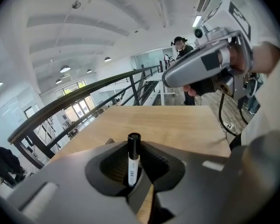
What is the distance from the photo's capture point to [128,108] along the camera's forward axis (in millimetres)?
572

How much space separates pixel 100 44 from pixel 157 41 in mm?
3376

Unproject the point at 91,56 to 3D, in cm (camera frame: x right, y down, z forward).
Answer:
(-329.0, -381.5, 358.1)

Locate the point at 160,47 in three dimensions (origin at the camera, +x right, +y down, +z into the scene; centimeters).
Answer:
(133.6, -383.5, 342.3)

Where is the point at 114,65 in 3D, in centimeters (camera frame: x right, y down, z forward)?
(-183.6, -340.4, 461.9)

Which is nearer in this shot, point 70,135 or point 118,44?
point 118,44

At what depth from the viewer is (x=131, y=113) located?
49.9cm

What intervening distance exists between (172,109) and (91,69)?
693.0 centimetres

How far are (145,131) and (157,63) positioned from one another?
5939mm

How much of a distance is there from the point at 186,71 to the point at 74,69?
653.9 centimetres

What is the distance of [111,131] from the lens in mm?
370

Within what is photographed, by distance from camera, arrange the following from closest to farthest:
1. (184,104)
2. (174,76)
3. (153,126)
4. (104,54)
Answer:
1. (174,76)
2. (153,126)
3. (184,104)
4. (104,54)

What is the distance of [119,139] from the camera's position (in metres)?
0.32

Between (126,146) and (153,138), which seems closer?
(126,146)

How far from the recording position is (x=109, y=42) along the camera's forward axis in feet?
10.42

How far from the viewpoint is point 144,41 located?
3284mm

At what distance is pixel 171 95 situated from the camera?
2.10 meters

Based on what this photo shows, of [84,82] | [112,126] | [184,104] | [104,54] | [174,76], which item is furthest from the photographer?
[84,82]

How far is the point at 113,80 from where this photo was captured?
814mm

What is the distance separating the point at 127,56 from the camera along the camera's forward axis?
409.0cm

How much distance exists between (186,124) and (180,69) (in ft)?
1.03

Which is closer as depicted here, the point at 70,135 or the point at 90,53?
the point at 90,53

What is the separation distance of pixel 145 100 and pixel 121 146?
1.93m
